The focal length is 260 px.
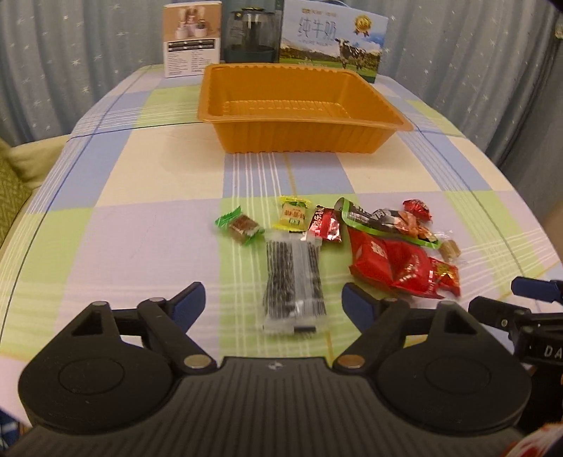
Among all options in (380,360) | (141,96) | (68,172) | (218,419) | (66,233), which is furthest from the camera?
(141,96)

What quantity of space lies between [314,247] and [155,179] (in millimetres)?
196

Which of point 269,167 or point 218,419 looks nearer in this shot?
point 218,419

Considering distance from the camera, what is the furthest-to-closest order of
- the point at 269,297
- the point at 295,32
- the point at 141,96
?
the point at 295,32 → the point at 141,96 → the point at 269,297

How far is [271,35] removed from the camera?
20.16 inches

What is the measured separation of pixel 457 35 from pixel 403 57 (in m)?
0.336

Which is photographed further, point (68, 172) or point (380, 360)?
point (68, 172)

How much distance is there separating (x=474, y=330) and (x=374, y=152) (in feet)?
1.110

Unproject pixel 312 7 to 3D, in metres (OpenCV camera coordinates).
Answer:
(0.089, -0.502, 0.456)

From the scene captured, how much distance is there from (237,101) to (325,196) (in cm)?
25.8

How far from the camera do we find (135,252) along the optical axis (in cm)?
21.3

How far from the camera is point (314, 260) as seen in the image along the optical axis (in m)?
0.202

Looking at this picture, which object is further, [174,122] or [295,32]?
[295,32]

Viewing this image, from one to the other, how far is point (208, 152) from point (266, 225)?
0.140 meters

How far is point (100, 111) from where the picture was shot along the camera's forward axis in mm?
395

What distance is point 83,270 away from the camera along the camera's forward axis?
19.2 centimetres

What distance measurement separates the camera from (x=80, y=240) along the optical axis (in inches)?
8.33

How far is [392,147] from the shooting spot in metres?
0.381

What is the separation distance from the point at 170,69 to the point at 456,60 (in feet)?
3.664

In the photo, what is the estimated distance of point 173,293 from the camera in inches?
7.58

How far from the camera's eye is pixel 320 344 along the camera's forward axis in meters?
0.176

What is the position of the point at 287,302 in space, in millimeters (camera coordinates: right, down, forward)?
(9, 56, 177)

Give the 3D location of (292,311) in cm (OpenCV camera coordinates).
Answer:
(1.2, 6.1, 17.3)
